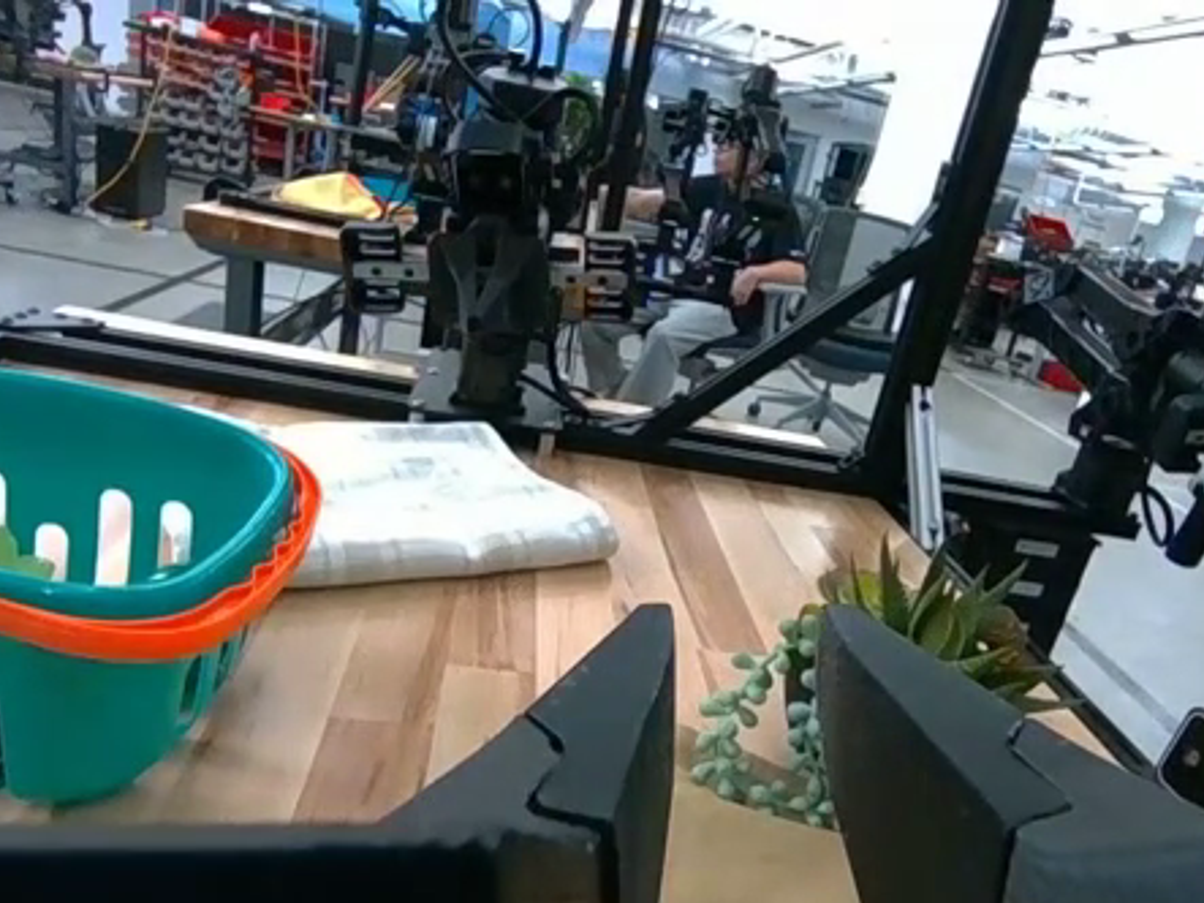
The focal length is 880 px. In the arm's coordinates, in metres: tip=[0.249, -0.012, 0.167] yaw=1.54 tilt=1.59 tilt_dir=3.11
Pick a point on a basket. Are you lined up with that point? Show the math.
Basket: pixel (36, 613)
Spot straight below the gripper: below the image
Error right in the image ≈ -0.172 m
Error up in the image ≈ 0.119 m
Image right, in the arm's axes = (cos(yaw), sin(yaw)) = (cos(1.54), sin(1.54)) = (0.031, 1.000)
Image up, in the arm's axes = (-sin(yaw), cos(yaw)) = (-1.000, 0.031)
Move = error right × image right + error up × image up = -0.172 × (0.031, 1.000) + 0.119 × (-1.000, 0.031) = (-0.124, -0.168) m
Goal = tip + move = (0.249, -0.012) + (-0.124, -0.168) = (0.125, -0.180) m
Distance to move = √((-0.124)² + (-0.168)²) = 0.209 m
Lined up (within 0.02 m)? 0.209 ≥ 0.02, so no
